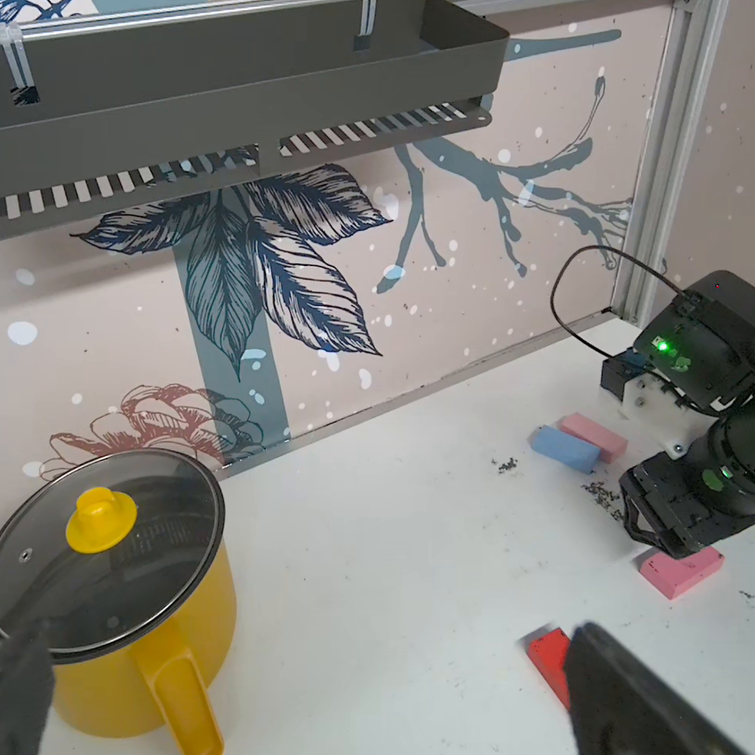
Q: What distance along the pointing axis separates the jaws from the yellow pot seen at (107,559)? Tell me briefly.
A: 7.7 inches in the pointing direction.
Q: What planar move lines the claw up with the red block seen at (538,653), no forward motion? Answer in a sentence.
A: I'd say 7.0 inches right and 11.2 inches down.
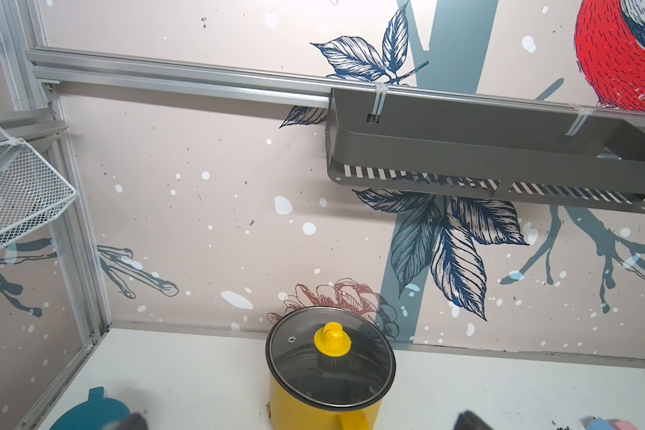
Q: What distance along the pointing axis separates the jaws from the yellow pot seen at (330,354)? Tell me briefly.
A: 9.3 inches in the pointing direction.
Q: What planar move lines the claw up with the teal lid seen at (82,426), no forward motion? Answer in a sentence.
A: I'd say 9.4 inches left and 9.1 inches down.
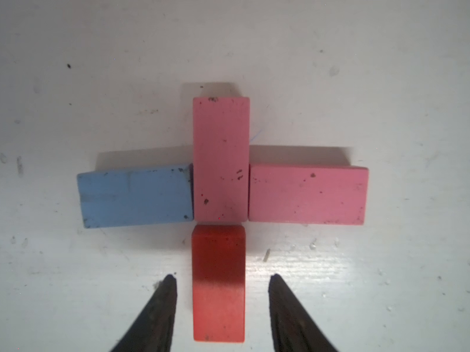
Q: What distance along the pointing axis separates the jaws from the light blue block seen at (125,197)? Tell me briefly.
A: 1.0 inches in the pointing direction.
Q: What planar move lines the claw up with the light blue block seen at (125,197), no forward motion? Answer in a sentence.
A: I'd say 2.0 inches left and 1.2 inches up.
